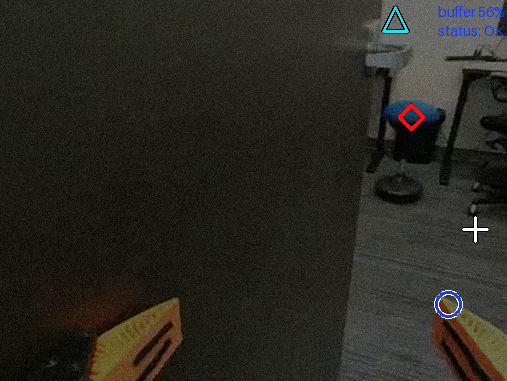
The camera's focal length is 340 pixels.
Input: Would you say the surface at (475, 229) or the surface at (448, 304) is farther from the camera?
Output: The surface at (475, 229).
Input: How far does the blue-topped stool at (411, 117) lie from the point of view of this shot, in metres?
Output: Approximately 1.91 m.
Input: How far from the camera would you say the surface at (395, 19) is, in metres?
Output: Approximately 2.67 m.
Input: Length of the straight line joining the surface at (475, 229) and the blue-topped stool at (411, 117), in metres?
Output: Approximately 0.74 m.
